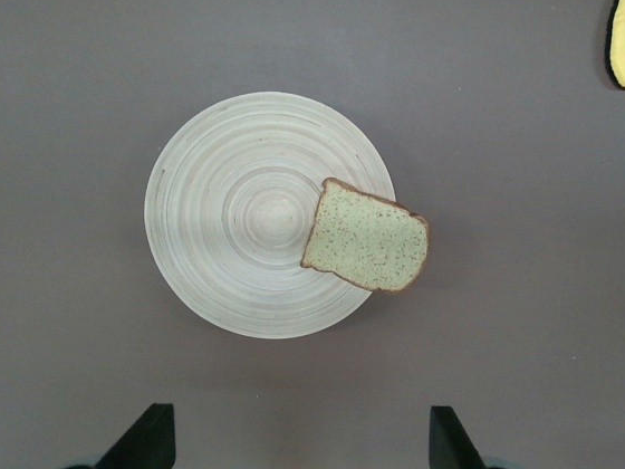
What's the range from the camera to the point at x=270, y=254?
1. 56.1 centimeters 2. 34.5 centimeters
1
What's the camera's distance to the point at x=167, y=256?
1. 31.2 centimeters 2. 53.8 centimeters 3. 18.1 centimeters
2
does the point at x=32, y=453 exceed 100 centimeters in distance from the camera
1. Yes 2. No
2
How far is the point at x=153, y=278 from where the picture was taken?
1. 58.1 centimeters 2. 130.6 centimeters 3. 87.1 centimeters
1
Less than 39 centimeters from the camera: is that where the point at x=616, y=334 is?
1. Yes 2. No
2
